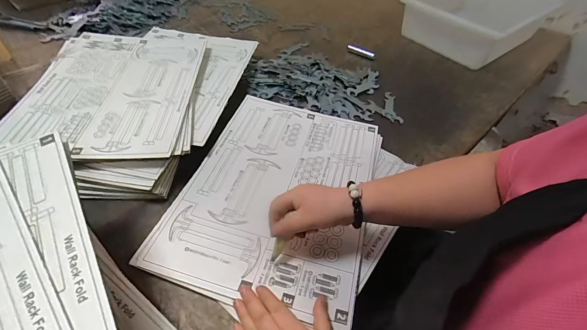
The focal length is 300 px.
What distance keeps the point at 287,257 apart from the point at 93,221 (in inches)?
11.50

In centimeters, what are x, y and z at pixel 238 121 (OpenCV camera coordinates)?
(-10.5, -8.2, 56.8)

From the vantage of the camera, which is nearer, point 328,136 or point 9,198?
point 9,198

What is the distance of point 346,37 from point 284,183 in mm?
623

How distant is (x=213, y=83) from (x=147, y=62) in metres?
0.156

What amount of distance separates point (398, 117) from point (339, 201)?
1.186 ft

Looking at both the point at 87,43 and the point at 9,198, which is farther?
the point at 87,43

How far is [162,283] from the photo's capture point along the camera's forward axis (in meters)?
0.379

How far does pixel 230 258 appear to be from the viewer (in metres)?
0.392

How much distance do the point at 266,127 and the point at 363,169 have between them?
20.1 cm

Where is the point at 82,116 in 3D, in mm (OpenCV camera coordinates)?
(-357, -83, 500)

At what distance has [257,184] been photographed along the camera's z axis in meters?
0.477

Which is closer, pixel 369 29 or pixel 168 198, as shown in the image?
pixel 168 198

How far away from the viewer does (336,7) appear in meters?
1.042

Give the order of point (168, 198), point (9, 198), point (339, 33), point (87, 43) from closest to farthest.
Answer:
point (9, 198) < point (168, 198) < point (87, 43) < point (339, 33)

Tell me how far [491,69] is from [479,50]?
0.073m

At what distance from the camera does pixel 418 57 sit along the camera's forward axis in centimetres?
83.6

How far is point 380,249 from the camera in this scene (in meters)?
0.419

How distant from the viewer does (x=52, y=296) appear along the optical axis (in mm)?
221

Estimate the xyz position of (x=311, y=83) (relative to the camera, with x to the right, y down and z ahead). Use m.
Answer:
(0.040, -0.183, 0.667)

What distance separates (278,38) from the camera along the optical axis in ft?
2.775

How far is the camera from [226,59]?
68.7 cm

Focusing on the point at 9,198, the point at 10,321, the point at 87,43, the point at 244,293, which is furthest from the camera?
the point at 87,43
